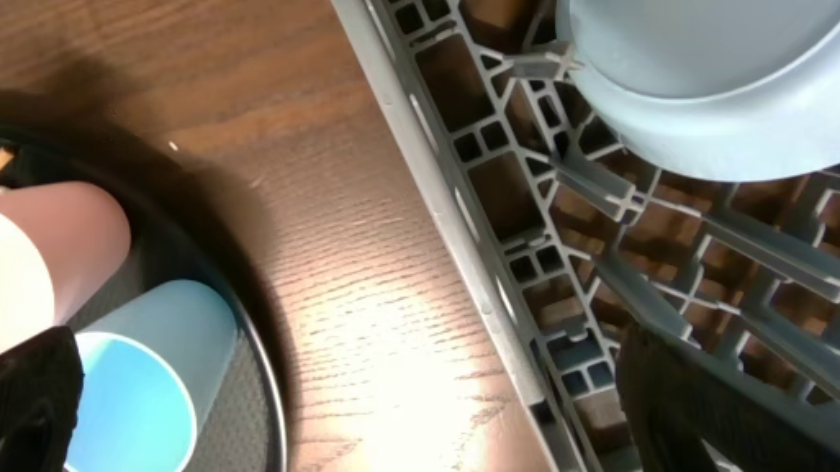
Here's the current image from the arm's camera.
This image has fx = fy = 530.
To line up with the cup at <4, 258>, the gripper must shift left.
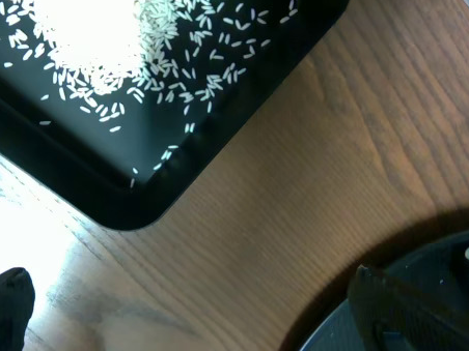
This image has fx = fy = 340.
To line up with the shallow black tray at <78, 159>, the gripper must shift left.
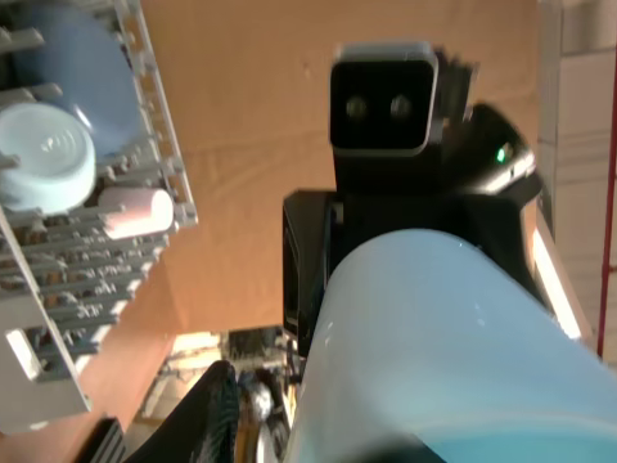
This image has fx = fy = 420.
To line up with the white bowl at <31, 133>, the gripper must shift left.
